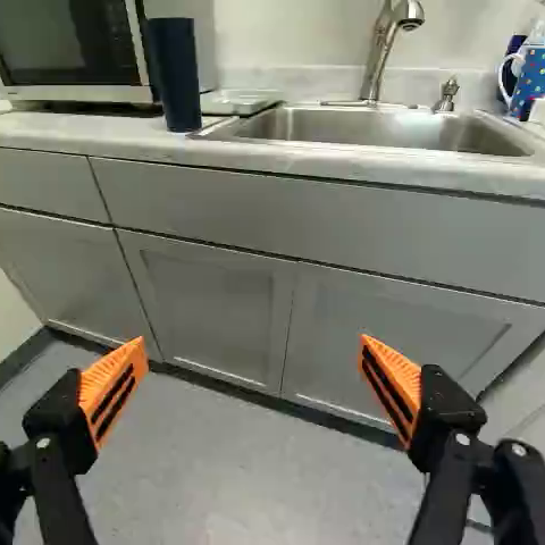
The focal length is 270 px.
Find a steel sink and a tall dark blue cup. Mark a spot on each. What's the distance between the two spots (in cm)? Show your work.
Steel sink: pixel (512, 139), depth ≈ 49.4 cm
Tall dark blue cup: pixel (176, 73), depth ≈ 47.8 cm
Difference in the image plane ≈ 63.2 cm
Depth difference = 49.4 - 47.8 = 1.6 cm
Distance = √(difference in the image plane² + depth difference²) = √(63.2² + 1.6²) = 63.2 cm
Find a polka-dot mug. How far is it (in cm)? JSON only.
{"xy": [538, 78], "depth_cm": 57.6}
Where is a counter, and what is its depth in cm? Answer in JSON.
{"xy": [48, 134], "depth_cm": 56.6}
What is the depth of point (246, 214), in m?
0.516
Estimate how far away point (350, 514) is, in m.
0.725
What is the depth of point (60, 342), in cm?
117.2
